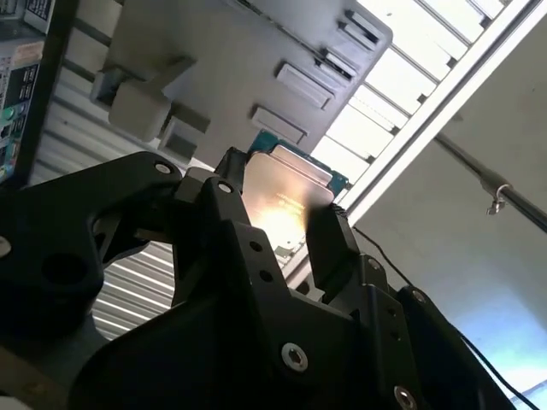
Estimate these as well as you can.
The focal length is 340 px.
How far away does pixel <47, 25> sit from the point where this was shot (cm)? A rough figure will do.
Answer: about 29 centimetres
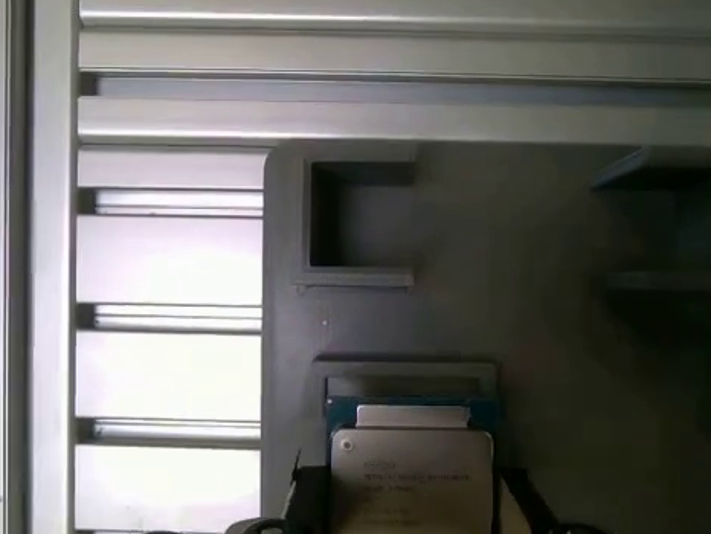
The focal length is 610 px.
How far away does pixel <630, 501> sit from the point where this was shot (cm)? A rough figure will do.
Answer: about 19 centimetres
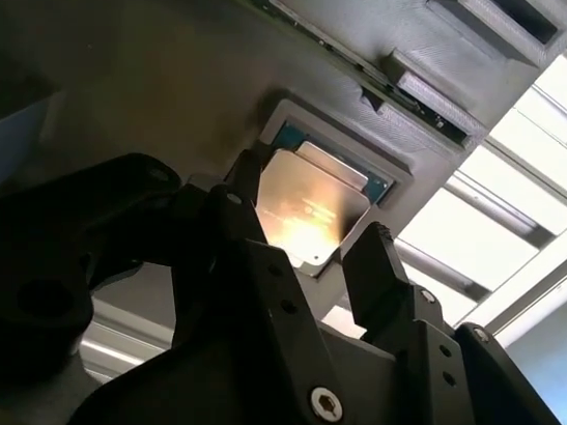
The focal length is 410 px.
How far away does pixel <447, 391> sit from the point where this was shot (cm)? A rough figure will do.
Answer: about 8 centimetres
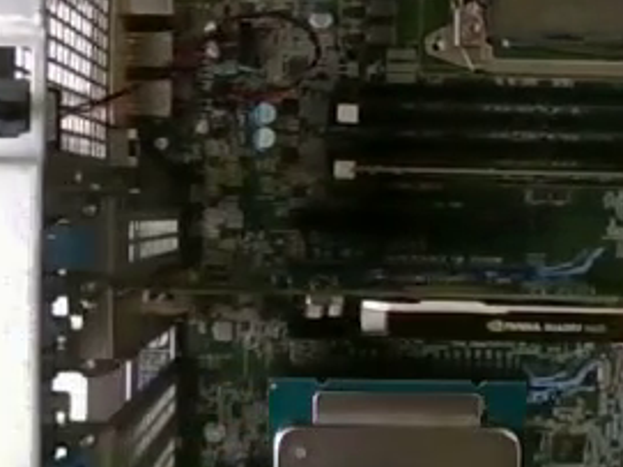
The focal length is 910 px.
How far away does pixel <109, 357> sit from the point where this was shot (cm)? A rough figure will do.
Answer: about 24 centimetres
